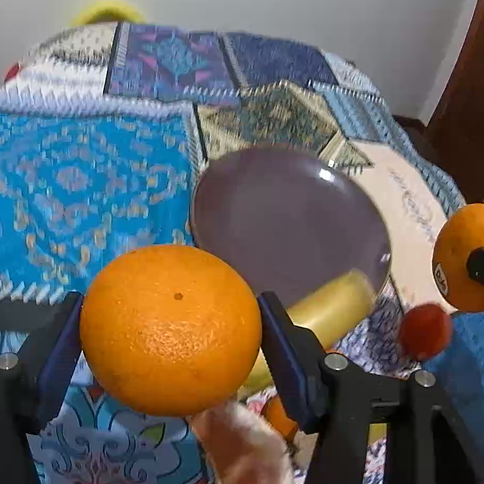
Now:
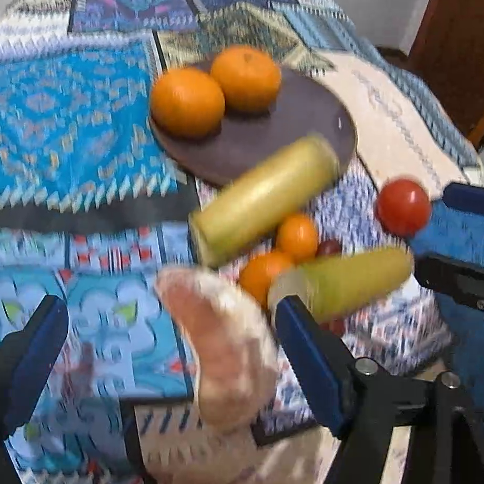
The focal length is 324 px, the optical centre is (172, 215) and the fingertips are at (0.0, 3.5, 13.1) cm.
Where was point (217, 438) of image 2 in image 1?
out of view
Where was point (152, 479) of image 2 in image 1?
out of view
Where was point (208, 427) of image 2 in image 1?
out of view
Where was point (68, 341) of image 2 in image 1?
[97, 462]
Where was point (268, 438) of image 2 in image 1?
out of view
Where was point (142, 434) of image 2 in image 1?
out of view
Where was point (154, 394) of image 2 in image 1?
out of view
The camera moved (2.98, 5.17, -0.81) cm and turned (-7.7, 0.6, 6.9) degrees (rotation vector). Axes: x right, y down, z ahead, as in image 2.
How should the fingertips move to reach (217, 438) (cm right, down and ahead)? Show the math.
Same point in image 1: out of view, so can't triangulate
Depth by eye ≈ 13.5 cm
Right of the camera ≈ 2.2 cm
Down from the camera ≈ 11.4 cm
Offset = (right, down, depth) - fingertips = (2.2, 11.4, 13.5) - (0.0, 3.5, 13.1) = (2.2, 7.9, 0.4) cm
Between the fingers? no
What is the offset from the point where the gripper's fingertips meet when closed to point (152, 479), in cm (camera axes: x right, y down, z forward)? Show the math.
Same point in image 1: out of view, so can't triangulate
Depth by eye ≈ 12.3 cm
Right of the camera ≈ -1.0 cm
Down from the camera ≈ 13.4 cm
Offset = (right, down, depth) - fingertips = (-1.0, 13.4, 12.3) - (0.0, 3.5, 13.1) = (-1.0, 9.9, -0.8) cm
Between the fingers? no
